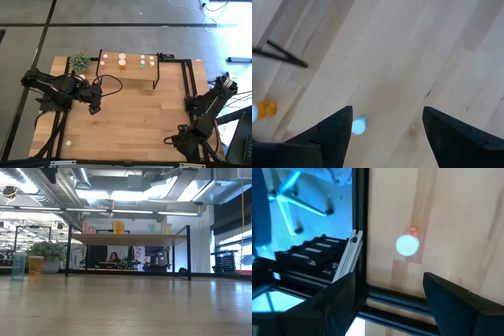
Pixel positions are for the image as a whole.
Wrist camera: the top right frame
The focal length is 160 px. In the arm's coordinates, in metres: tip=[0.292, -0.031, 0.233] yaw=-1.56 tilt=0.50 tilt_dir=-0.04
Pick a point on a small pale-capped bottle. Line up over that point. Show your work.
Small pale-capped bottle: at (358, 126)
Spot straight below the gripper: (374, 113)
Offset right in the image ≈ -0.031 m
Offset up in the image ≈ -0.023 m
Image right, in the arm's axes = (cos(yaw), sin(yaw)) = (cos(-1.56), sin(-1.56)) = (0.011, -1.000)
Image up, in the arm's axes = (-sin(yaw), cos(yaw)) = (1.000, 0.011)
Move = offset right * image right + offset up * image up = -0.031 * (0.011, -1.000) + (-0.023) * (1.000, 0.011) = (-0.023, 0.031) m
Goal = tip + move = (0.292, -0.031) + (-0.023, 0.031) = (0.269, 0.000) m
Length of the move = sqrt((-0.023)^2 + 0.031^2) = 0.039 m
Already lined up (within 0.02 m)? 0.039 >= 0.02, so no
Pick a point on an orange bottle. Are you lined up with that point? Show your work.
Orange bottle: at (255, 110)
Spot straight below the gripper: (374, 113)
Offset right in the image ≈ -0.228 m
Offset up in the image ≈ 0.005 m
Image right, in the arm's axes = (cos(yaw), sin(yaw)) = (cos(-1.56), sin(-1.56)) = (0.011, -1.000)
Image up, in the arm's axes = (-sin(yaw), cos(yaw)) = (1.000, 0.011)
Move = offset right * image right + offset up * image up = -0.228 * (0.011, -1.000) + 0.005 * (1.000, 0.011) = (0.002, 0.228) m
Goal = tip + move = (0.292, -0.031) + (0.002, 0.228) = (0.294, 0.197) m
Length of the move = sqrt(0.002^2 + 0.228^2) = 0.228 m
Lined up (within 0.02 m)? 0.228 >= 0.02, so no
